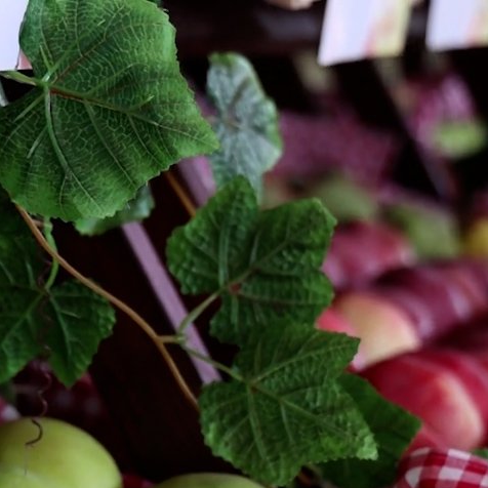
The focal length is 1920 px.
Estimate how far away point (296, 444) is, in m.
0.821
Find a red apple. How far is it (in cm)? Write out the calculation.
Location: (377, 326)
Edges: (339, 295), (412, 350)
Size in pixels = sqrt((412 - 339)^2 + (350 - 295)^2) = 91 px
Physical size: about 6.2 cm
Depth = focal length * physical size / size in pixels = 1920 * 6.2 / 91 = 130.8 cm
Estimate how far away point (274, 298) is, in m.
0.857
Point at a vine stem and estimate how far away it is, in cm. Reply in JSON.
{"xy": [81, 275], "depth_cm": 82.7}
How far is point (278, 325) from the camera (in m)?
0.841
